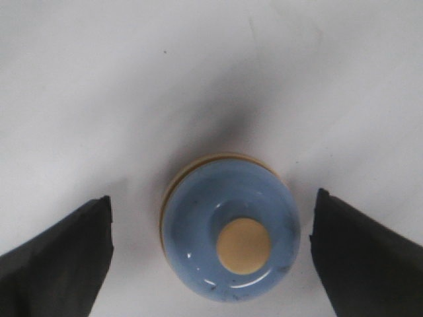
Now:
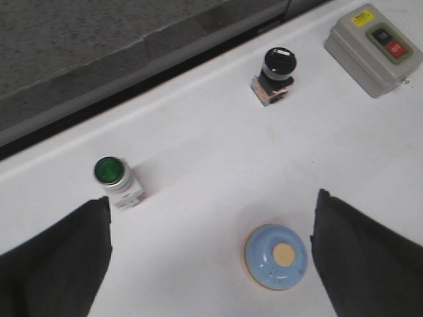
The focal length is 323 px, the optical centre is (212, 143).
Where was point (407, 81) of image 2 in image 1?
out of view
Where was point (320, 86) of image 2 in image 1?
out of view
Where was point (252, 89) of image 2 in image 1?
out of view
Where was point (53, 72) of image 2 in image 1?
out of view
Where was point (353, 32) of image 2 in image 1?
out of view
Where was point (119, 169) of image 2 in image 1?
out of view
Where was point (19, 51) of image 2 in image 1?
out of view
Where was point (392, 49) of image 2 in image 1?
out of view
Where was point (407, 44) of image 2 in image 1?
out of view
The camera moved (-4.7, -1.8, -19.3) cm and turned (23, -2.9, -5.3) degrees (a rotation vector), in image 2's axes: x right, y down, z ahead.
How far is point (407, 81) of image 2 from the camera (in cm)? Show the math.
Same point in image 1: out of view, so can't triangulate
Depth by eye ≈ 42.3 cm
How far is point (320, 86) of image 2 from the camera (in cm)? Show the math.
Same point in image 1: out of view, so can't triangulate
Depth by eye ≈ 41.2 cm
